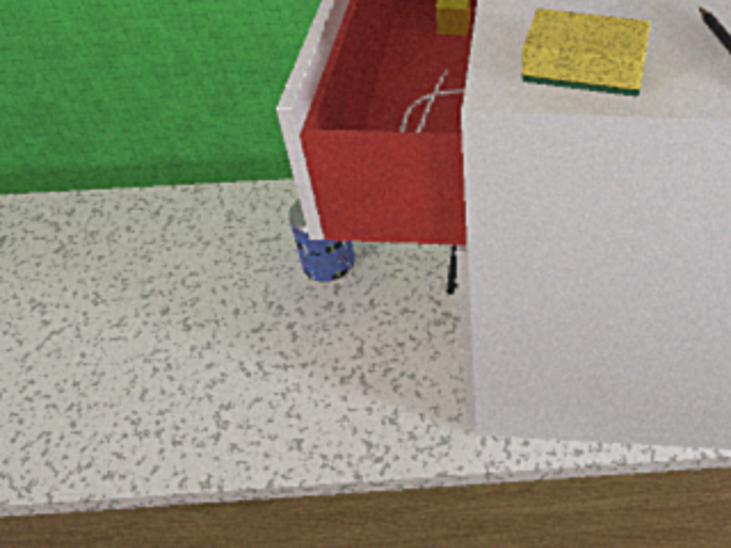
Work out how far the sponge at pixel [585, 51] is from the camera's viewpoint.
It's about 20.9 in away.

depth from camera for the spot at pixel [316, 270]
The spot at pixel [316, 270] sits about 42.4 in away.

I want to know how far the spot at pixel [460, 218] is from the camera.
Around 25.7 in.

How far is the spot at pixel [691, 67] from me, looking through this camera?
That's 21.9 in.

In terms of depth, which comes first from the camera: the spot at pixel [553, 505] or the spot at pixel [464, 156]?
Closer: the spot at pixel [464, 156]

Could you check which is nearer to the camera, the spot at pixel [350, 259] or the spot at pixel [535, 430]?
Looks like the spot at pixel [535, 430].

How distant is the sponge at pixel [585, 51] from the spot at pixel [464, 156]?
Estimated: 4.8 in.

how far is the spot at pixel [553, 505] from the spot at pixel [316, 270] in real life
Roughly 28.5 in.

